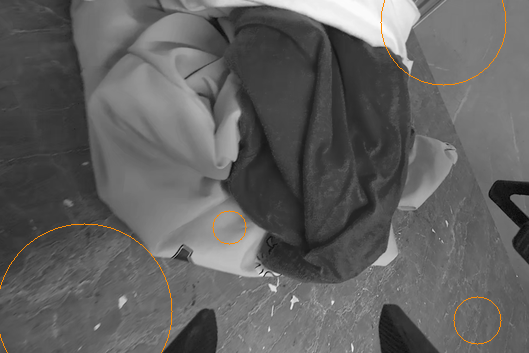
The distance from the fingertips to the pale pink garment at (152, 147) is thirteen centimetres.
